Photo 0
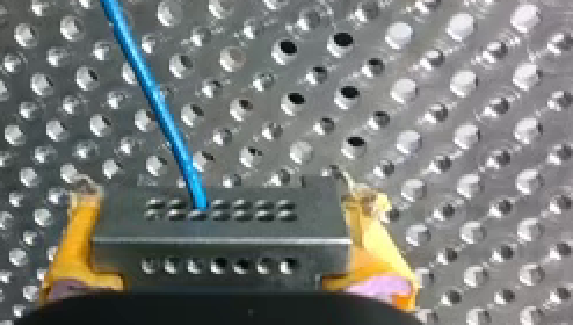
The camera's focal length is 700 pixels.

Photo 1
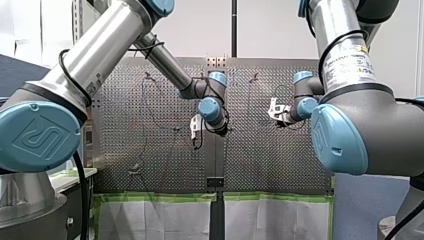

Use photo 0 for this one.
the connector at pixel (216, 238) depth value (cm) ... 10.9
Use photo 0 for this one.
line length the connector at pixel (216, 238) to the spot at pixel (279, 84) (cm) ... 18.5
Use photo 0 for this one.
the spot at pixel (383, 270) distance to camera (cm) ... 11.6
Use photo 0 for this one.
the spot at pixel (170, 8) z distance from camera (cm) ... 28.4
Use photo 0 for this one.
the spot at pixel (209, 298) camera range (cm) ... 8.7
